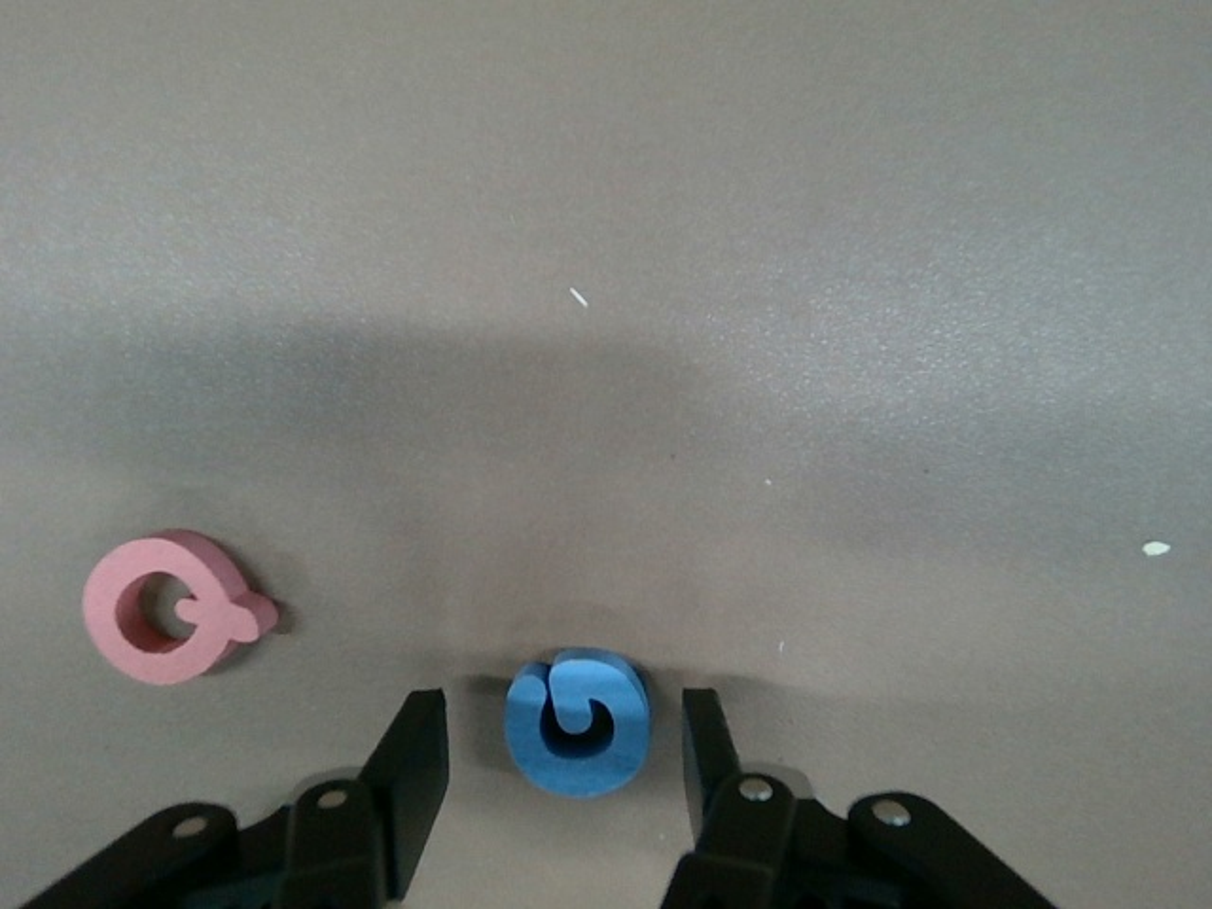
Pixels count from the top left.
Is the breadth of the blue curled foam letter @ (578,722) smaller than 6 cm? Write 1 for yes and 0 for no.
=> 1
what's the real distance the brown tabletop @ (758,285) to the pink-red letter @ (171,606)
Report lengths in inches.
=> Approximately 5.8 in.
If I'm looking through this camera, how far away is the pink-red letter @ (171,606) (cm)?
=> Approximately 16.5 cm.
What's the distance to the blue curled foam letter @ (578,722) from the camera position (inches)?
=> Approximately 6.2 in.
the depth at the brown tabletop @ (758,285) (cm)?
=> Approximately 15.1 cm.
